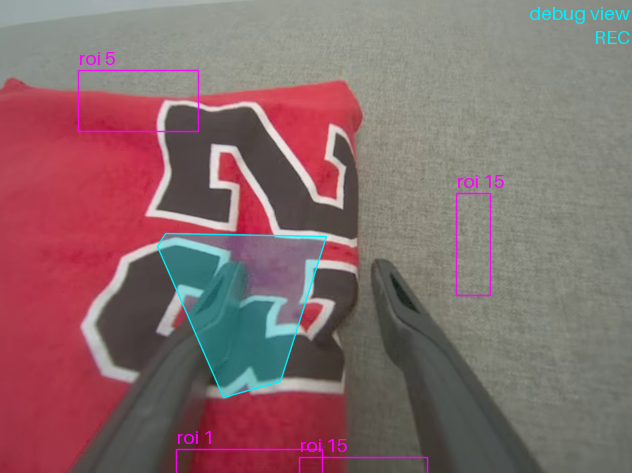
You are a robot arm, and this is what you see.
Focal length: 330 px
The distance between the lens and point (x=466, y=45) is 7.5 in.
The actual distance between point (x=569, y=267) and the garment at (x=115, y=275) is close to 5.7 in.
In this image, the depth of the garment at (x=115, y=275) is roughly 3.8 in.
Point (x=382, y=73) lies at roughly 7.0 in from the camera.
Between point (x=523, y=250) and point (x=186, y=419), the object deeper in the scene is point (x=523, y=250).
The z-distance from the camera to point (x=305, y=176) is 4.4 in.
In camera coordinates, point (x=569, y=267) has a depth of 4.1 in.
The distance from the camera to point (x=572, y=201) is 4.6 in.
